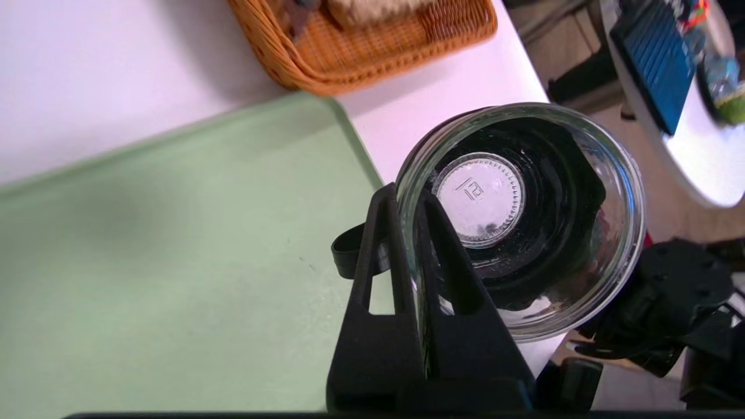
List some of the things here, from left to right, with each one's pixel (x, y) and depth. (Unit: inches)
- green tray: [190, 268], 11.6 in
- orange wicker basket: [327, 59], 15.5 in

